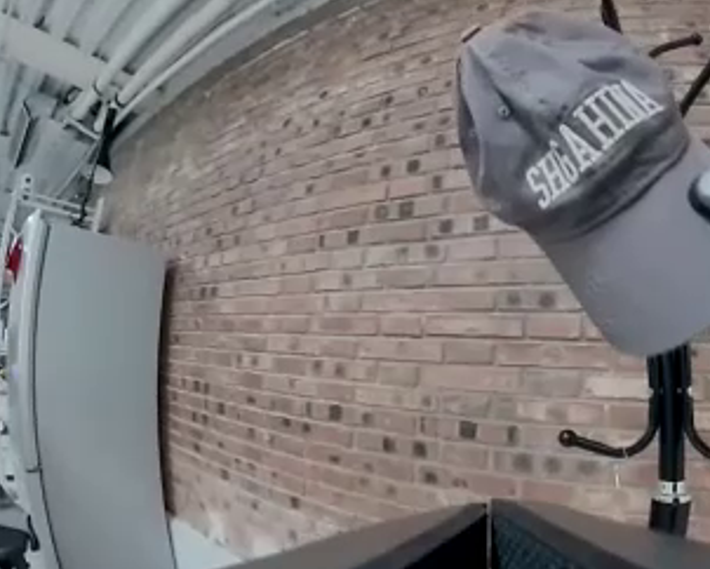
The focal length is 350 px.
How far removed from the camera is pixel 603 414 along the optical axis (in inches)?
21.13

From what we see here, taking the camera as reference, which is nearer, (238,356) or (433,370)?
(433,370)

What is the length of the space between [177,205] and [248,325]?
86.8 cm

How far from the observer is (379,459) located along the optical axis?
0.839 meters

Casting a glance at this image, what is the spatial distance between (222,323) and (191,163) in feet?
2.857

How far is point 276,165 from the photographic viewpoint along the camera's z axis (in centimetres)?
129.1

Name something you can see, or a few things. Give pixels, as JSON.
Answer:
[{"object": "cap", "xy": [567, 161]}]

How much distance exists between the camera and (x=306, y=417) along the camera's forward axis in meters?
1.011

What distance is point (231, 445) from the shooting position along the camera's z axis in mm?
1220

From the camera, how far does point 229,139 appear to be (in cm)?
155.1

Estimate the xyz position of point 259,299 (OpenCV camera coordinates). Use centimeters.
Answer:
(-30.9, 4.6, 121.1)

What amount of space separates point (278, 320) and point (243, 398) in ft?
1.002

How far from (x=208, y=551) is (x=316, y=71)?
184.7cm

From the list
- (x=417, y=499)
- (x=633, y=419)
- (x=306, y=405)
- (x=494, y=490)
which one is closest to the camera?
(x=633, y=419)

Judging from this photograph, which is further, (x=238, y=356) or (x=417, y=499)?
(x=238, y=356)

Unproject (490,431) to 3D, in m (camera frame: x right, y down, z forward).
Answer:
(0.273, 0.317, 0.678)

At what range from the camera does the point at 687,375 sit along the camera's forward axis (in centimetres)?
26.9

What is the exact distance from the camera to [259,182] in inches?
52.49
